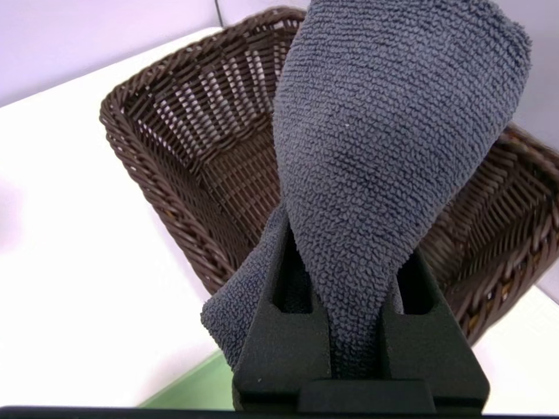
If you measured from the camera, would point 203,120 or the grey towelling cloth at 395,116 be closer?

the grey towelling cloth at 395,116

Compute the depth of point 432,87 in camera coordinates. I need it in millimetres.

69 mm

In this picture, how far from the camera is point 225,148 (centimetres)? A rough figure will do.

37 cm

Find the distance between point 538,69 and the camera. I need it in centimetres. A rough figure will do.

19 cm

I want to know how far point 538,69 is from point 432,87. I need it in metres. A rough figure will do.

0.18 m

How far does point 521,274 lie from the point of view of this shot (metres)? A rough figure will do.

0.17 m

